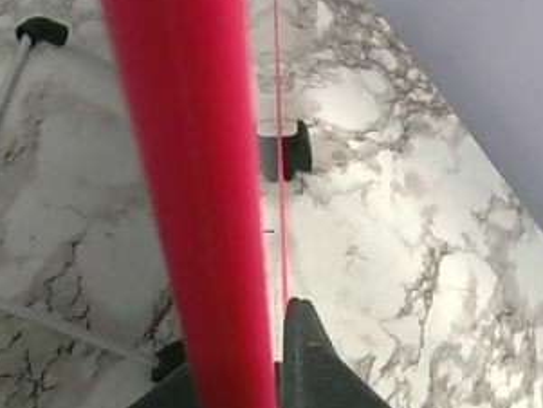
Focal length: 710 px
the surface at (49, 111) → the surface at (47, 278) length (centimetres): 8.5
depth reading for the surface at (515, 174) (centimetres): 66.3
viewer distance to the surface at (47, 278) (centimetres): 29.1
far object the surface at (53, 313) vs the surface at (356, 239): surface at (356, 239)
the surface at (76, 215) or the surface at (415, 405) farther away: surface at (415, 405)
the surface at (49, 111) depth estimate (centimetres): 33.3
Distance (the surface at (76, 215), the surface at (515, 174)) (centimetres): 47.2
